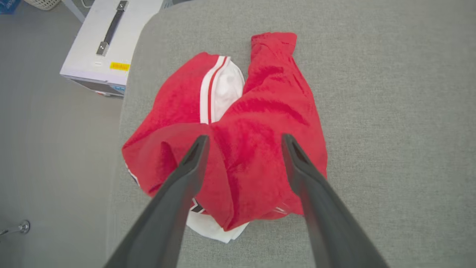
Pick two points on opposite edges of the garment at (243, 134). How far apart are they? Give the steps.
Physical size ≈ 18.0 cm
Edges: (127, 166), (317, 114)
Size in pixels = √((317 - 127)² + (166 - 114)²) = 197 px
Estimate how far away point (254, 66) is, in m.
0.208
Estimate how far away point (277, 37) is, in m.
0.222
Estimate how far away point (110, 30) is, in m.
0.528
